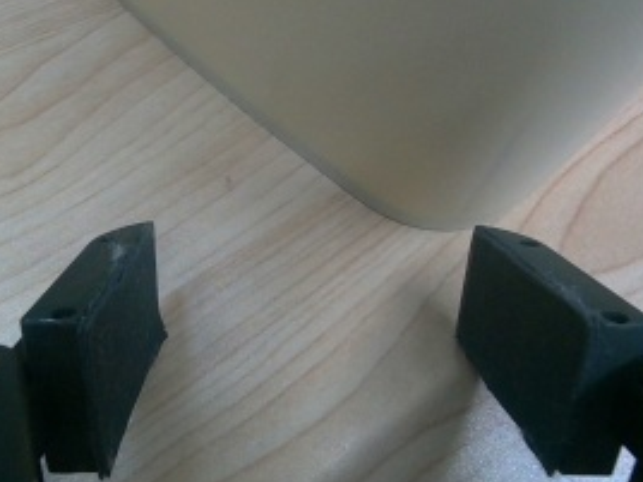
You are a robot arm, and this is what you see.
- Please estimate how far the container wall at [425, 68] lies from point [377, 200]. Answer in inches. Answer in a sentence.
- My estimate is 1.4 inches.
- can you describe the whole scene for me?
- the camera is looking down at a light wood-grain surface, with two dark gripper fingers open at the lower left and right. a smooth, pale beige or grey object with a rounded corner sits at the top. there's only bare wood grain between the fingers.
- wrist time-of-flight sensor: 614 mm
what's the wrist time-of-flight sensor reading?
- 614 mm
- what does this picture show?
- it's a close-up of an open black gripper over a pale wooden surface, with a smooth light-coloured object with a rounded corner just ahead.
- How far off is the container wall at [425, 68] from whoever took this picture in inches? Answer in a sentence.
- I'd say 3.6 inches.
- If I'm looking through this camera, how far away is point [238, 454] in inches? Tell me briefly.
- Approximately 3.7 inches.
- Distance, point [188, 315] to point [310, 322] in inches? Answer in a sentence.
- It's about 1.0 inches.
